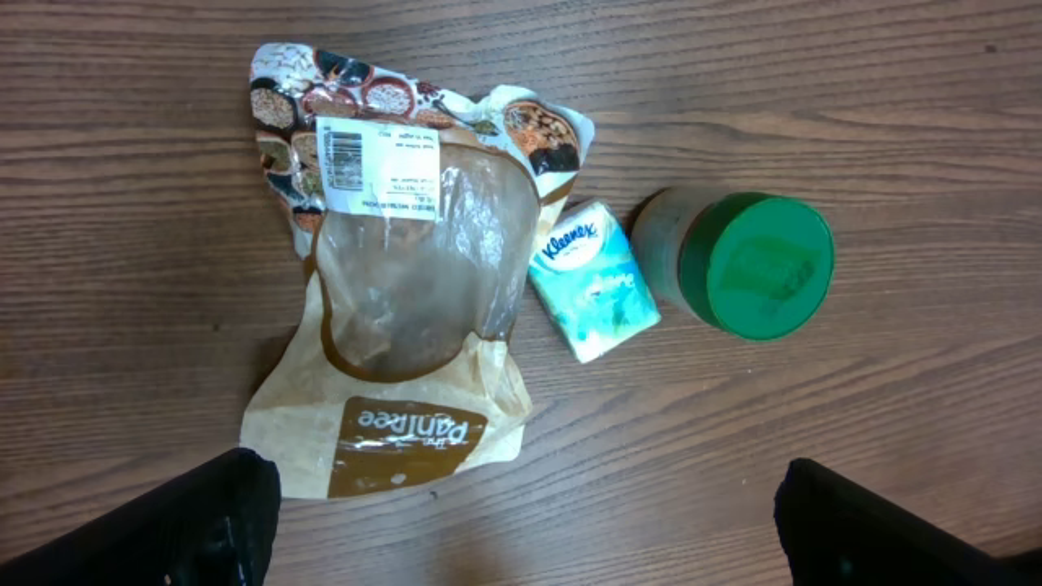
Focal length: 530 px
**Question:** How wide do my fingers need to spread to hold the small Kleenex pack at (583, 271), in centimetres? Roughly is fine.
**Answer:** 5 centimetres

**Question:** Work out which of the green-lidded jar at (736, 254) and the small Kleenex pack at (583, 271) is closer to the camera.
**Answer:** the green-lidded jar

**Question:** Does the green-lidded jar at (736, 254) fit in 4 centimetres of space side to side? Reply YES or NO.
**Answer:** NO

